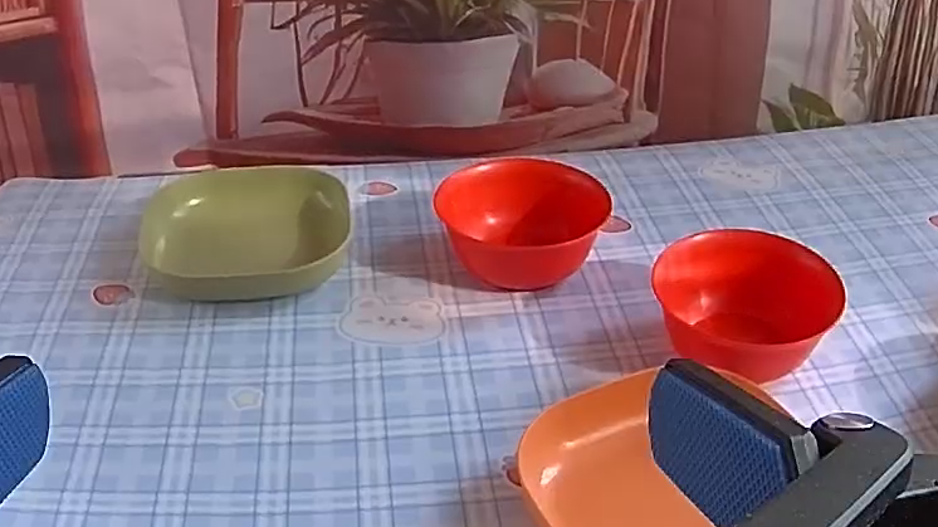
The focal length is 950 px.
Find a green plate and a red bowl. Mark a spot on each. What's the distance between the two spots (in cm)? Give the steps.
Green plate: pixel (239, 232), depth ~ 70.5 cm
Red bowl: pixel (512, 208), depth ~ 67.1 cm
Offset in the image plane ~ 20.0 cm
Depth offset = 70.5 - 67.1 = 3.4 cm
Total distance = sqrt(offset in the image plane**2 + depth offset**2) = sqrt(20.0**2 + 3.4**2) = 20.3 cm
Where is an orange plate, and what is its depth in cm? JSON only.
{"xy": [616, 521], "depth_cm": 42.6}
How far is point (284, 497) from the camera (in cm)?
46.8
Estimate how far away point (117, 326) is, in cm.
61.0
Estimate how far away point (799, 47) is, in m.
0.891
